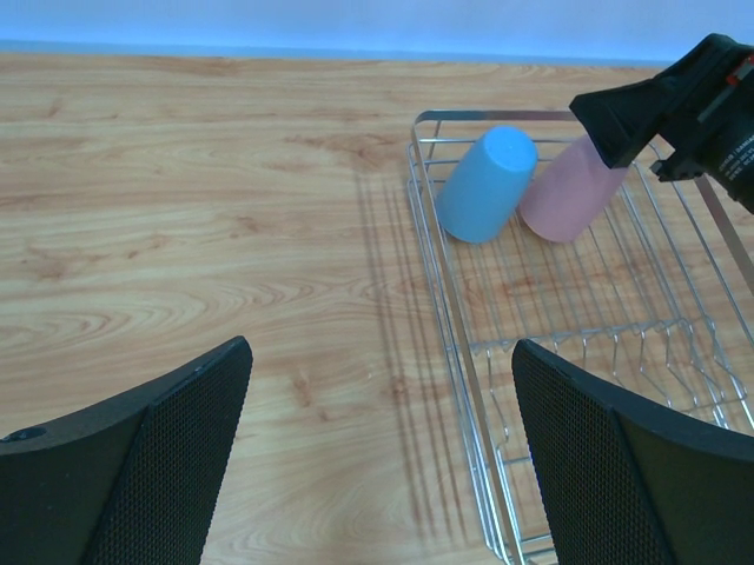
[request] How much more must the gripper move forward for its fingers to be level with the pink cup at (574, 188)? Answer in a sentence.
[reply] Projected onto the approach axis, the distance from the fingertips to the pink cup at (574, 188) comes to 0.272 m.
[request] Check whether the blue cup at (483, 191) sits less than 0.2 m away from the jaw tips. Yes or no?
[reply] no
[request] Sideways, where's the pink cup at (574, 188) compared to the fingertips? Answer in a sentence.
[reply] To be in line with the pink cup at (574, 188), the fingertips should slide 0.180 m right.
